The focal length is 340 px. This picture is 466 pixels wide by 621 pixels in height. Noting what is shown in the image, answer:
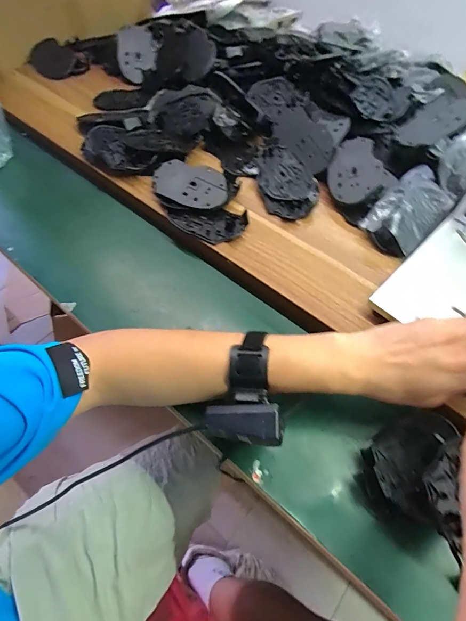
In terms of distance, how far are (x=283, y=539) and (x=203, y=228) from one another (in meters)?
0.859

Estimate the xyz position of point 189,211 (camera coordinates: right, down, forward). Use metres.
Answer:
(-0.061, -0.137, 0.477)

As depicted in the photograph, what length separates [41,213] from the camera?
520mm

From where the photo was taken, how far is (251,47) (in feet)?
2.129

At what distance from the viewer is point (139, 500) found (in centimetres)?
43.8

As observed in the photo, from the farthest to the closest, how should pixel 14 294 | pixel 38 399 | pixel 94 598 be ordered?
pixel 14 294 > pixel 94 598 > pixel 38 399

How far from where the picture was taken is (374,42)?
2.792 ft

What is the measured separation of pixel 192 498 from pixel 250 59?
75.9 cm

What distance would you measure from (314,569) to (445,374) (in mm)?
854

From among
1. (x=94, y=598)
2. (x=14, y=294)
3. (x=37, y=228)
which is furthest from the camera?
(x=14, y=294)

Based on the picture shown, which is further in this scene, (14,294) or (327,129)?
(14,294)

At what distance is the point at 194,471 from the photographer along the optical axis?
0.459 metres

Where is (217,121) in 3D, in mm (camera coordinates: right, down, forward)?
(-25, -305, 554)

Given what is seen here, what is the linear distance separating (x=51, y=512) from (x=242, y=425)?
0.299m

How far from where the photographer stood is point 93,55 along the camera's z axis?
2.386ft

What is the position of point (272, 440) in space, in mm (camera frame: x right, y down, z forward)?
(34, 112, 297)

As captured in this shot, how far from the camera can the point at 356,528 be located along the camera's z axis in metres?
0.464

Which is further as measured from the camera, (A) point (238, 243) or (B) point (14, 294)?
(B) point (14, 294)

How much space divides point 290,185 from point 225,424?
0.366m

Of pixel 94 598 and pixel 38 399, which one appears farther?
pixel 94 598

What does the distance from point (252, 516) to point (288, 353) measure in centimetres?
80.9

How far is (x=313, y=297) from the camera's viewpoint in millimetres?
428

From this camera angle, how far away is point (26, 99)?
60.3cm
